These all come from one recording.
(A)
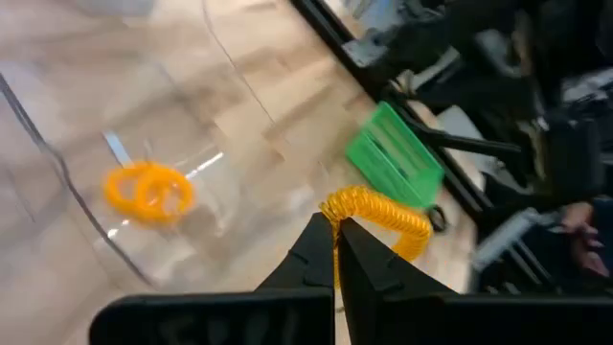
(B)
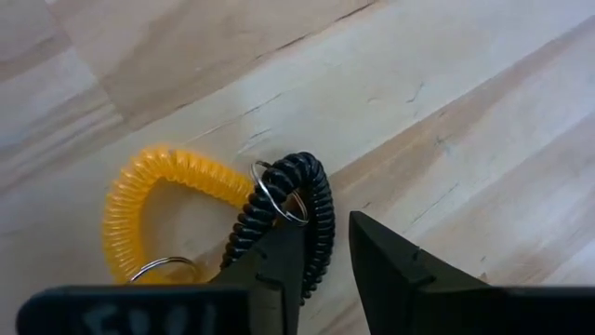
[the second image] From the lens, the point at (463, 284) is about 0.059 metres away.
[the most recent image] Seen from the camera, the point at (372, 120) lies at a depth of 0.105 metres.
